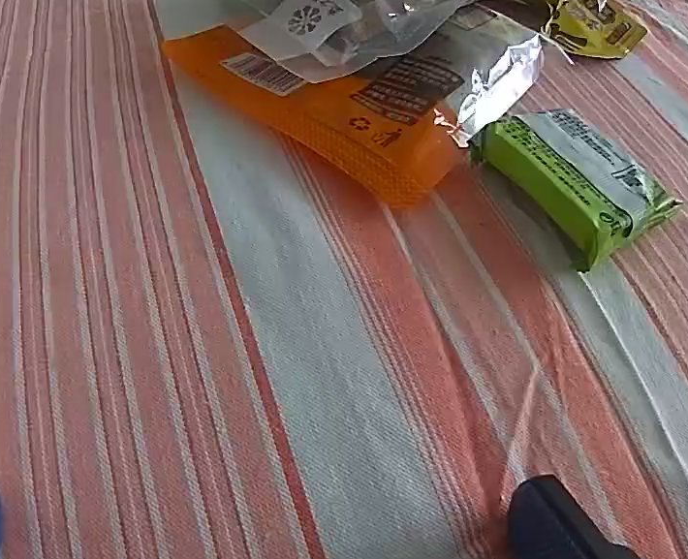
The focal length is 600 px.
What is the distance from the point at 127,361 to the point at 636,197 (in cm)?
14.9

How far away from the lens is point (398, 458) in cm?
12.1

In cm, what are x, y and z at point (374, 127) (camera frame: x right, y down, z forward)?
(1.0, -4.5, 17.3)

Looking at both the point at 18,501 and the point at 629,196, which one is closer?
the point at 18,501

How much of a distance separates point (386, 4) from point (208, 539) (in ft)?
0.55

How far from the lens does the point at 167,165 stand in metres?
0.17

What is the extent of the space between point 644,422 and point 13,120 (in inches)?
8.35

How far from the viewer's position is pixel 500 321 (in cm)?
14.6

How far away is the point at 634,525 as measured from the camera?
11.6 centimetres

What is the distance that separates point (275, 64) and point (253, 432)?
0.12 m

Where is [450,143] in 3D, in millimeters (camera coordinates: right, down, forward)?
(33, -41, 177)

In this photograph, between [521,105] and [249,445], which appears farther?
[521,105]

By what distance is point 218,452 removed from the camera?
0.381 feet

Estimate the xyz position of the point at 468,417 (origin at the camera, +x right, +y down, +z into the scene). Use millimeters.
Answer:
(28, 30, 128)

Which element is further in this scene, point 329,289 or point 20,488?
point 329,289

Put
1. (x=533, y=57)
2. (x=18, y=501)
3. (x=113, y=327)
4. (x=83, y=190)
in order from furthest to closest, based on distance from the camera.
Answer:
(x=533, y=57) > (x=83, y=190) > (x=113, y=327) > (x=18, y=501)

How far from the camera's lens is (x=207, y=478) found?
0.369ft

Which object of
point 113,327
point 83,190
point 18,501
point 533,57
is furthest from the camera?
point 533,57

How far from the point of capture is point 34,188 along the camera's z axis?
6.16 inches

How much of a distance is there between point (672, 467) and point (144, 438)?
0.12 metres

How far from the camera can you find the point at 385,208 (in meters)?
0.17

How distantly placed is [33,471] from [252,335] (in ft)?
0.19

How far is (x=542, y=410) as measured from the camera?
0.432 feet
